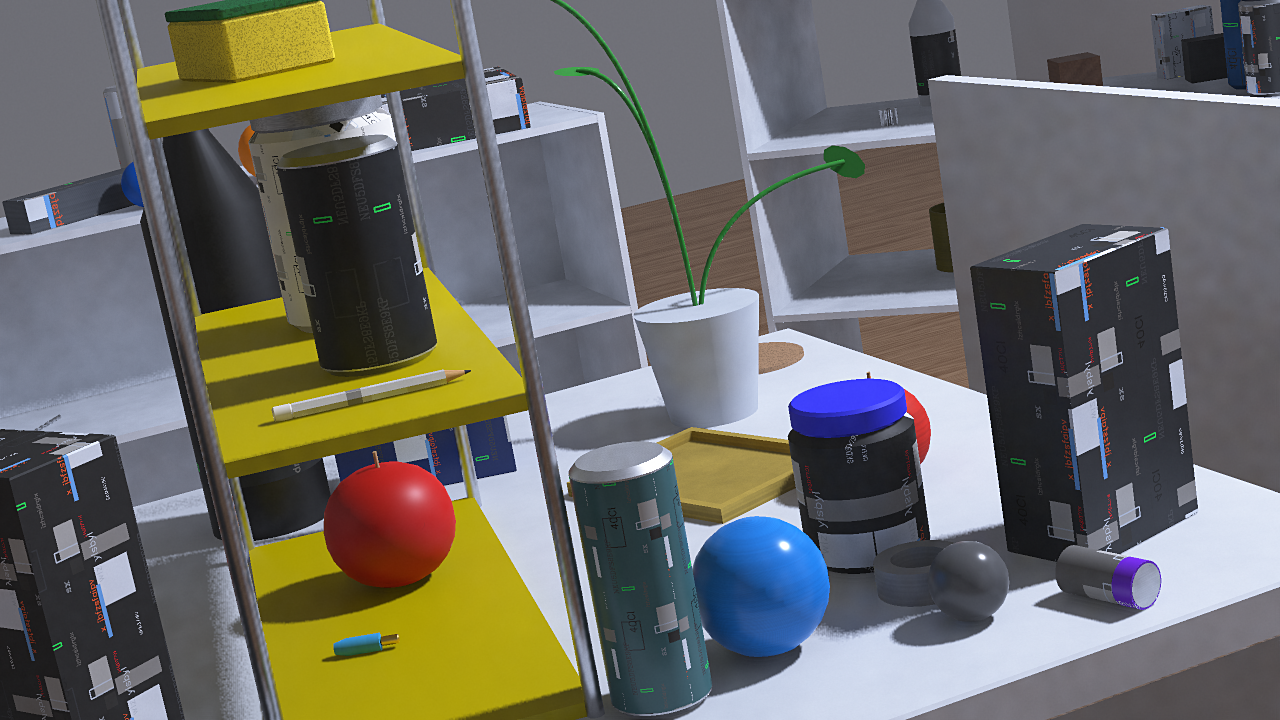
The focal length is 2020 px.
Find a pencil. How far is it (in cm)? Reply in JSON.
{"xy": [365, 394], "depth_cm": 103.8}
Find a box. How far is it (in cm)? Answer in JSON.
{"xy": [1086, 389], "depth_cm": 110.1}
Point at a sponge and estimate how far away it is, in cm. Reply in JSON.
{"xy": [248, 39], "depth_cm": 106.1}
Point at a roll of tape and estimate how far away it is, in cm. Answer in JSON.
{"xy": [906, 572], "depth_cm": 111.0}
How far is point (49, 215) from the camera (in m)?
2.307
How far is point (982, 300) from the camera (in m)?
1.124
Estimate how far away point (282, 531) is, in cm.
143.2
